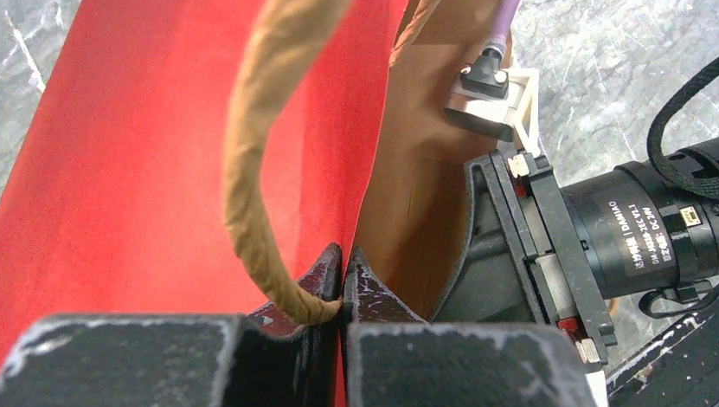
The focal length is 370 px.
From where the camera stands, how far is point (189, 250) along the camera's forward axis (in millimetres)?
248

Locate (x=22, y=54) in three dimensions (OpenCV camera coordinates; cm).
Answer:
(-32.7, -14.4, 36.1)

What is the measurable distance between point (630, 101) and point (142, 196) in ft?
1.375

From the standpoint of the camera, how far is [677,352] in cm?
29.6

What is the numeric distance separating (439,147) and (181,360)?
22.2 centimetres

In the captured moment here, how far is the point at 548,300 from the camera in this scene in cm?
15.5

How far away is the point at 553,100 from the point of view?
1.128 ft

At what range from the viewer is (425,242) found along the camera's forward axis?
0.244 metres

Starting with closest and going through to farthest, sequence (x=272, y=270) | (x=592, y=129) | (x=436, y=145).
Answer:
1. (x=272, y=270)
2. (x=436, y=145)
3. (x=592, y=129)

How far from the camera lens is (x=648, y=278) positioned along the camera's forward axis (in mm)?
154

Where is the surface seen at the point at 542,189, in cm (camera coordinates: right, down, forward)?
(7.7, -0.6, 15.6)

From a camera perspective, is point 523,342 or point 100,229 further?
point 100,229

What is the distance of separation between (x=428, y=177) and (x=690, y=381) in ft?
0.893

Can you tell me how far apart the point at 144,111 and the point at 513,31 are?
33.3cm

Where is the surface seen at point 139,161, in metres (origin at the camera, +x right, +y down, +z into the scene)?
(-0.152, -0.029, 0.258)

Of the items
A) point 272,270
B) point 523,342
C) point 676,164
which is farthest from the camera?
point 676,164

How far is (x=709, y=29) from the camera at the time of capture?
1.172 ft

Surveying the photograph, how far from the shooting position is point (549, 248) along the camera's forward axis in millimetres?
157

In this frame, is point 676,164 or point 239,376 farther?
point 676,164

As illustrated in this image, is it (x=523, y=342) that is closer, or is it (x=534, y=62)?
(x=523, y=342)

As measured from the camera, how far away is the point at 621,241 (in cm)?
15.2

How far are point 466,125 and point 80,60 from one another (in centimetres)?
26.9
